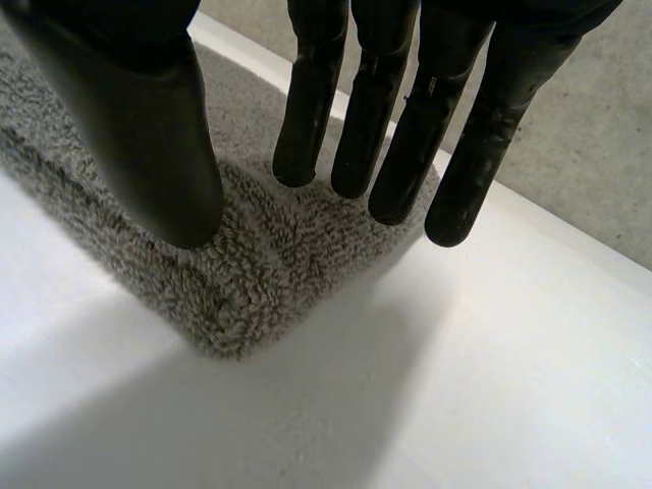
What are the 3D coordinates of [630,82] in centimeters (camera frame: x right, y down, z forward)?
(37.9, -19.6, 49.0)

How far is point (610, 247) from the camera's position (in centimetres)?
54.1

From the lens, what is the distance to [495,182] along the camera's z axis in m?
0.584

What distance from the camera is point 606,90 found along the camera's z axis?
0.504m

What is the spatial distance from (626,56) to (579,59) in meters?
0.048

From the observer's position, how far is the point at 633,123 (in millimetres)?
498

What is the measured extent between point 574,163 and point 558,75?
11.8cm

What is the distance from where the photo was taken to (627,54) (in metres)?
0.486

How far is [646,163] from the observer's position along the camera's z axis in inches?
19.71

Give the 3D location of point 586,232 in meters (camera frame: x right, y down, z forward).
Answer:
(0.364, -0.012, 0.548)

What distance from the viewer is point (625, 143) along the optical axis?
1.662ft

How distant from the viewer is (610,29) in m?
0.488
